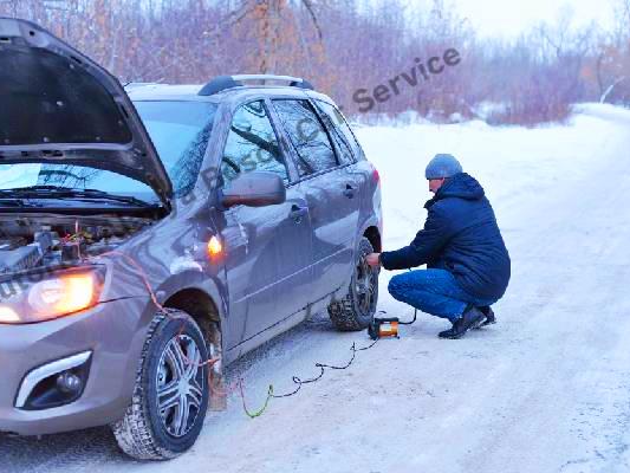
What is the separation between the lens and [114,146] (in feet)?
14.4

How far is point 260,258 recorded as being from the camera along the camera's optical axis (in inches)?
202

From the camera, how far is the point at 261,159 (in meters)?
5.49

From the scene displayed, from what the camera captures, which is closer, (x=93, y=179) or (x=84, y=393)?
(x=84, y=393)

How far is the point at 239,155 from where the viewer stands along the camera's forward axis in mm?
5272

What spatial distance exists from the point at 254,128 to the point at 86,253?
1732 mm

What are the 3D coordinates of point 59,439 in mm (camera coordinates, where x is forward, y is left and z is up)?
(4582, 1255, -996)

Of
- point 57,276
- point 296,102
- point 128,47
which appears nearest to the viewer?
point 57,276

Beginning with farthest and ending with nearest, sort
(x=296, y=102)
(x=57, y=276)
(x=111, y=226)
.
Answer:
(x=296, y=102)
(x=111, y=226)
(x=57, y=276)

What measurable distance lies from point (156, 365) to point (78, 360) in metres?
0.45

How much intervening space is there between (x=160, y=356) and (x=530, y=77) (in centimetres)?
4647

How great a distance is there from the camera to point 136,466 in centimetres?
429

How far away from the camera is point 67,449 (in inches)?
175

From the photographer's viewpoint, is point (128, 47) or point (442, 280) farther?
point (128, 47)

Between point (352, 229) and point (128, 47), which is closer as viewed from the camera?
point (352, 229)

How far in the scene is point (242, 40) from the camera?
1750 centimetres

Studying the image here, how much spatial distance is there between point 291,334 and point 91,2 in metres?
7.30

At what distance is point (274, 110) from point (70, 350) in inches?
101

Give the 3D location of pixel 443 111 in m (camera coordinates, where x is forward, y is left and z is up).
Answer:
(29.68, -4.10, 3.97)

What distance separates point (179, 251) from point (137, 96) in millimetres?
1578

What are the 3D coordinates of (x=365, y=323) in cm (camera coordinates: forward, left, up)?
(708, -39, -66)

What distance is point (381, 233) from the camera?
7412mm

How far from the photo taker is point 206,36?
1685cm
